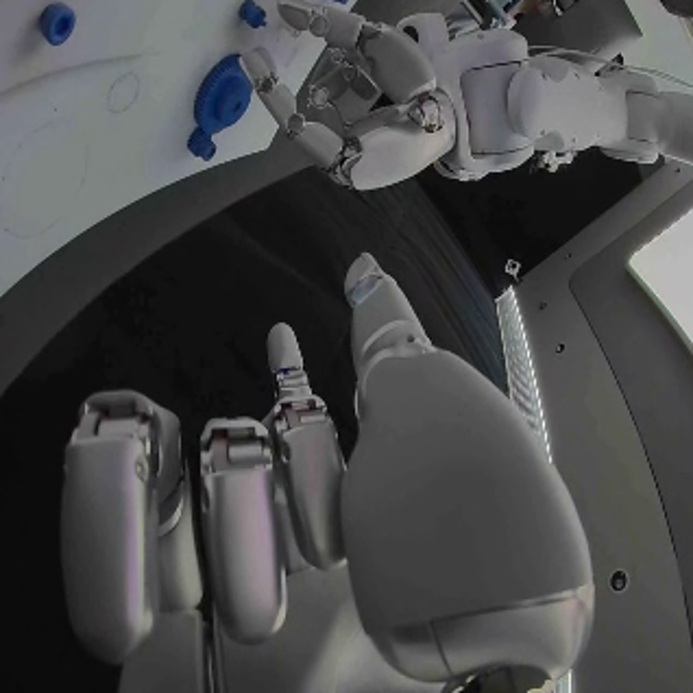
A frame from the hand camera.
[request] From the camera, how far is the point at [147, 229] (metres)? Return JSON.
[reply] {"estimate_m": 0.273}
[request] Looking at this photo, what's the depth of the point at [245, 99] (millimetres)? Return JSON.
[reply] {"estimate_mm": 220}
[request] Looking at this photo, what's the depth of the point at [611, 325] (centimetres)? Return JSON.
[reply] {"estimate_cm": 179.5}
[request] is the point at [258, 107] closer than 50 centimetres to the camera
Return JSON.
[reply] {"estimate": true}
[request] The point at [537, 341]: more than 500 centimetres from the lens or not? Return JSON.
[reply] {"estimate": false}
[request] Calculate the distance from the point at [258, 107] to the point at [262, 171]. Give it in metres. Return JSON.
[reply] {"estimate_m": 0.182}
